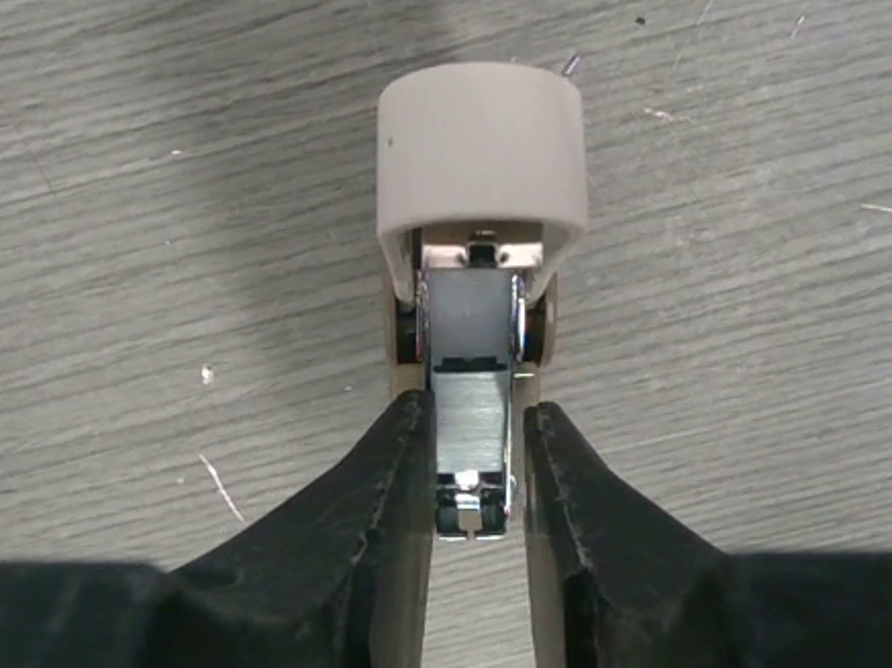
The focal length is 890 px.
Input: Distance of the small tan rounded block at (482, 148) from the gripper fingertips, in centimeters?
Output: Around 7.1cm to the small tan rounded block at (482, 148).
